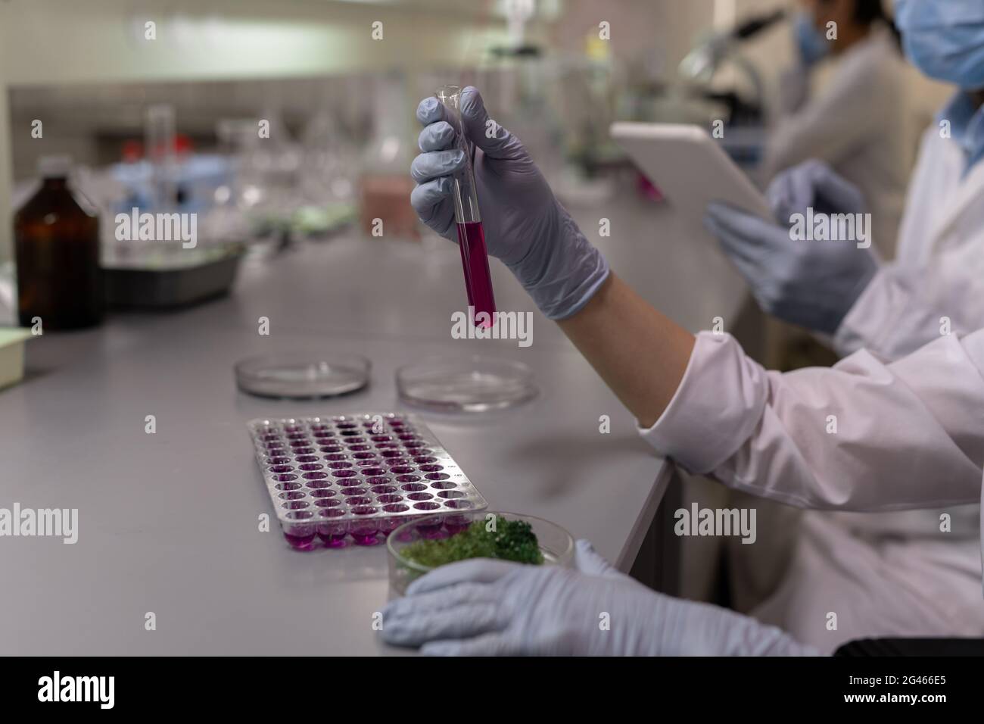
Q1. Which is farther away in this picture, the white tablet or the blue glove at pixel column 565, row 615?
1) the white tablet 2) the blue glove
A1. 1

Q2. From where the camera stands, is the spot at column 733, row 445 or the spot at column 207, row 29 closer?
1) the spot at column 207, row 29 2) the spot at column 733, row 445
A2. 2

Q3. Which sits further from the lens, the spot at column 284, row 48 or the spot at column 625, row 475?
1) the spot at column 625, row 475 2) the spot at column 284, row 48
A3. 2

